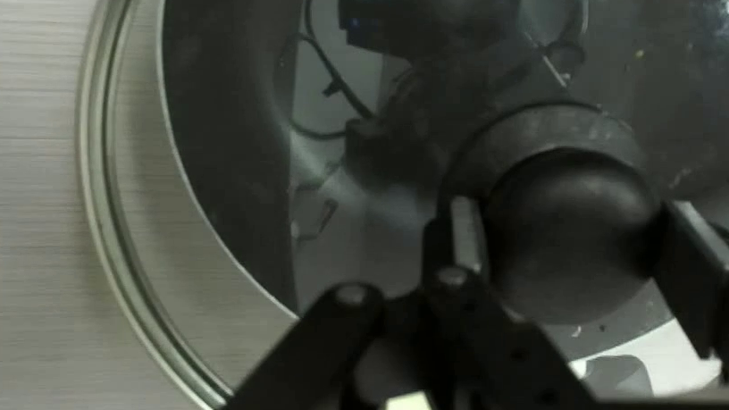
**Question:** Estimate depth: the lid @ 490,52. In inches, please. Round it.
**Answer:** Looks like 8 in.

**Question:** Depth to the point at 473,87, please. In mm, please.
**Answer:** Looks like 196 mm.

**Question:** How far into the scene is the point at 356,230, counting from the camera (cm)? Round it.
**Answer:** 21 cm.

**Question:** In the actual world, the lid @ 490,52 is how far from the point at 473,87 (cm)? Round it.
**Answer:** It comes to 1 cm.

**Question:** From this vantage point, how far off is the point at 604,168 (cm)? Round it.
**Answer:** I'd estimate 15 cm.

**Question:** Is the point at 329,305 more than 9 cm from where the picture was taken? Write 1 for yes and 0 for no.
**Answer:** 1

